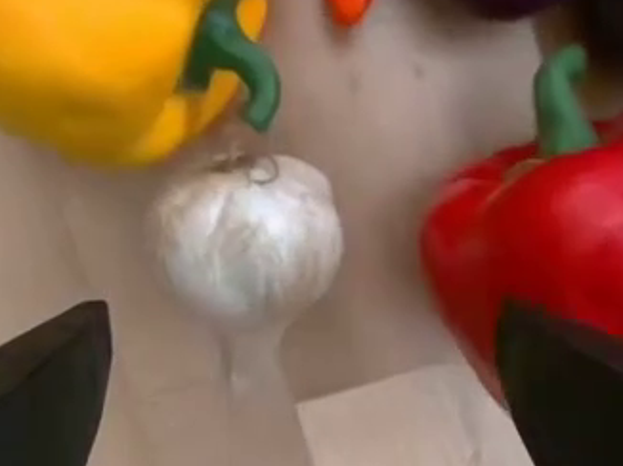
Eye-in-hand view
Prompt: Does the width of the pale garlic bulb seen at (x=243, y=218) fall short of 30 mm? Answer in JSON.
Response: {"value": false}

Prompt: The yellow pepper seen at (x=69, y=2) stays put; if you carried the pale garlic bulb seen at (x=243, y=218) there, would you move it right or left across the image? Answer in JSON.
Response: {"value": "left"}

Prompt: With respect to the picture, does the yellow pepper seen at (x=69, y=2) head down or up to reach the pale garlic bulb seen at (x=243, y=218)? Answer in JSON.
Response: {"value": "down"}

